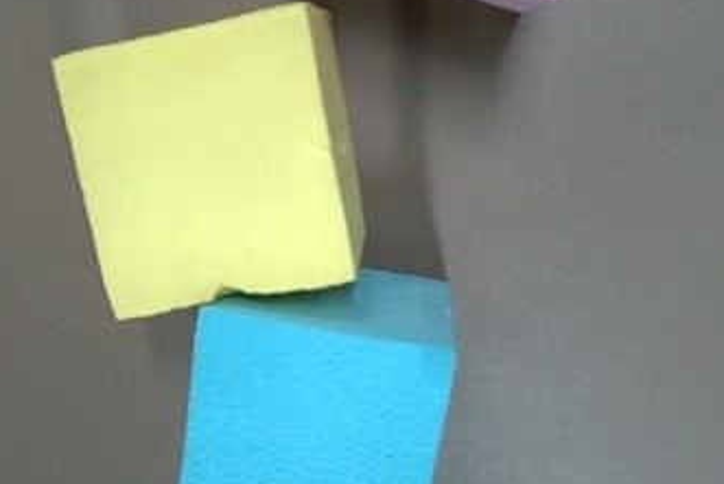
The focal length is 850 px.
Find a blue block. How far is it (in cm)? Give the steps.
Location: (318, 388)
Edge pixels: (193, 392), (439, 433)
Span in the image = √((439 - 193)² + (433 - 392)²) = 249 px
Real span ≈ 5.7 cm
Distance = focal length × real span / span in the image = 850 × 5.7 / 249 = 19.5 cm
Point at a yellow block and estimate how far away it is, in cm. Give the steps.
Location: (206, 130)
Edge pixels: (189, 29), (237, 290)
Span in the image = √((237 - 189)² + (290 - 29)²) = 265 px
Real span ≈ 5.9 cm
Distance = focal length × real span / span in the image = 850 × 5.9 / 265 = 18.9 cm
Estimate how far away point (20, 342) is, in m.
0.272
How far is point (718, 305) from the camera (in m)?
0.235
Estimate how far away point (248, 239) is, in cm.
19.1
